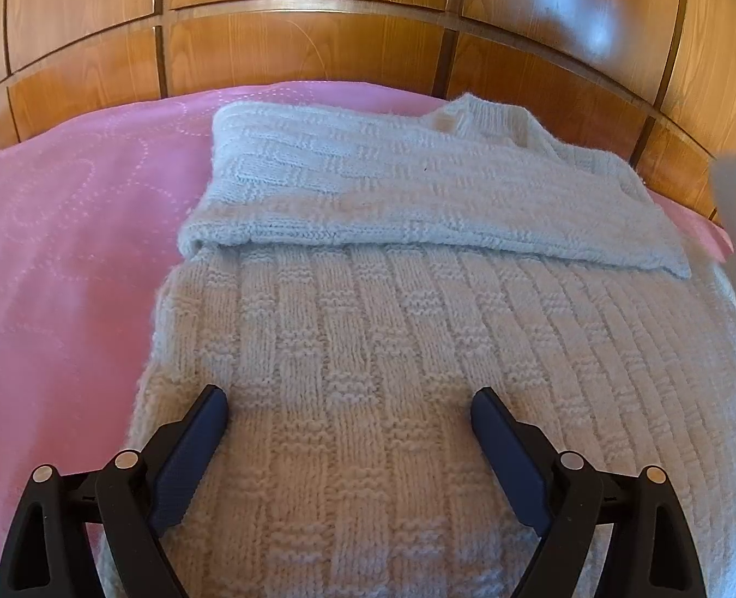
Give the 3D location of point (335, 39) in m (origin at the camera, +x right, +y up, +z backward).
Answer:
(-0.036, 0.327, -0.331)

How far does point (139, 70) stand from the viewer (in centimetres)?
31.9

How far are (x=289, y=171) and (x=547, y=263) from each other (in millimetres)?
158

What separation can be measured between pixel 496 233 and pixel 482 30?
35.4cm

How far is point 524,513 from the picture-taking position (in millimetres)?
67

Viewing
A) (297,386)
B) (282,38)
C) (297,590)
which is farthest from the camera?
(282,38)

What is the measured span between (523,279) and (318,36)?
386 mm

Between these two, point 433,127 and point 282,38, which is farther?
point 282,38

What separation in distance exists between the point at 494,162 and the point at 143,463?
0.846 ft

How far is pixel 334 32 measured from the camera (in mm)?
324

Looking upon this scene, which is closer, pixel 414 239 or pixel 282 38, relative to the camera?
pixel 414 239

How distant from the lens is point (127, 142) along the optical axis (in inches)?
9.52

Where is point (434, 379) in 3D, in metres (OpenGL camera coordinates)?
(0.025, -0.029, -0.120)

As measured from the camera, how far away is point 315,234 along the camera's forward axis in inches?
6.11

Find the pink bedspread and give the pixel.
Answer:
(34,288)

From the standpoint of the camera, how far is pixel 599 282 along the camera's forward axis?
171mm

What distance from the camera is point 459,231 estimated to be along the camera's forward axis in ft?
0.541

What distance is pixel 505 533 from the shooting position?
8.2 centimetres
